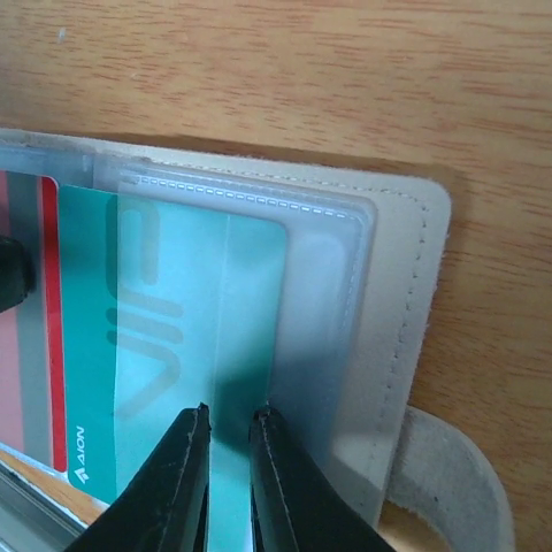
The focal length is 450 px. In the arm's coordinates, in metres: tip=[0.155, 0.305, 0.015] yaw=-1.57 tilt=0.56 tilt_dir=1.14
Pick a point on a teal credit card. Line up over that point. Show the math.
Teal credit card: at (173, 284)
Going straight down, the gripper lands at: (232, 430)
Gap right in the picture ≈ -0.014 m
Gap up in the picture ≈ 0.031 m
Picture right, in the arm's axes = (cos(yaw), sin(yaw)) = (cos(-1.57), sin(-1.57)) = (0.001, -1.000)
Picture up, in the arm's axes = (-sin(yaw), cos(yaw)) = (1.000, 0.001)
Move = gap right · picture right + gap up · picture up = -0.014 · (0.001, -1.000) + 0.031 · (1.000, 0.001) = (0.031, 0.014) m
New position = tip + move = (0.155, 0.305) + (0.031, 0.014) = (0.186, 0.319) m
Length of the move = √(0.031² + 0.014²) = 0.034 m
Lined up already (within 0.02 m)? 0.034 ≥ 0.02, so no
